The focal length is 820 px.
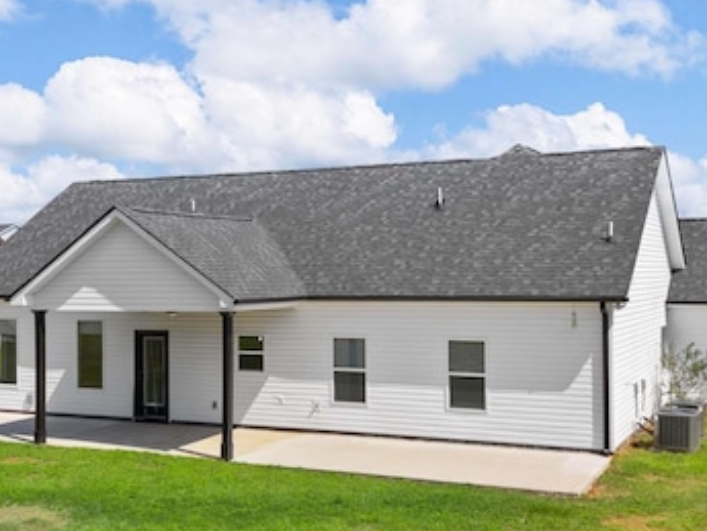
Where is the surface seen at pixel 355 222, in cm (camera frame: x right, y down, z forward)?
(4, -105, 2036)

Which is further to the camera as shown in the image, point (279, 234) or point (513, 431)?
point (279, 234)

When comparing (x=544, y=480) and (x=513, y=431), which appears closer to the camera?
(x=544, y=480)

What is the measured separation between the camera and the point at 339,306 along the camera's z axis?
58.7 feet

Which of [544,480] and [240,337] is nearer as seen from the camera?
[544,480]

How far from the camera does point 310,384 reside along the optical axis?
59.0ft

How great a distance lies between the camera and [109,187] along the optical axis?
24824 millimetres

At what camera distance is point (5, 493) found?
507 inches

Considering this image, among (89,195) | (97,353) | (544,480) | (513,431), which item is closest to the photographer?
(544,480)

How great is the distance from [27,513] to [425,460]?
22.9 ft

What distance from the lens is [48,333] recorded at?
2023 centimetres

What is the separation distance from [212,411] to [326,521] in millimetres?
8056

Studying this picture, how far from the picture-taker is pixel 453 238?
1867cm

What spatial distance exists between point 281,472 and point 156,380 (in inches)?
246

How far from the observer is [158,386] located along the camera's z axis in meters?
19.4

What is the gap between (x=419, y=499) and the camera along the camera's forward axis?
1248cm

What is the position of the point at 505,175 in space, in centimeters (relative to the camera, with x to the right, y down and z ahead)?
(374, -222, 2054)

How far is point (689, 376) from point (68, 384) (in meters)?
16.2

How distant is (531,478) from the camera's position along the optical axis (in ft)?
45.2

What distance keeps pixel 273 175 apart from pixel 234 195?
51.3 inches

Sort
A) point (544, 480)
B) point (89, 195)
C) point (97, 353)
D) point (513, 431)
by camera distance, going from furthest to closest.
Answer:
1. point (89, 195)
2. point (97, 353)
3. point (513, 431)
4. point (544, 480)

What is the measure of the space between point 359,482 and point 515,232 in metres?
7.22

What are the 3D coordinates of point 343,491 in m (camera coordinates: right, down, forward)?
(-0.17, 3.58, 13.00)
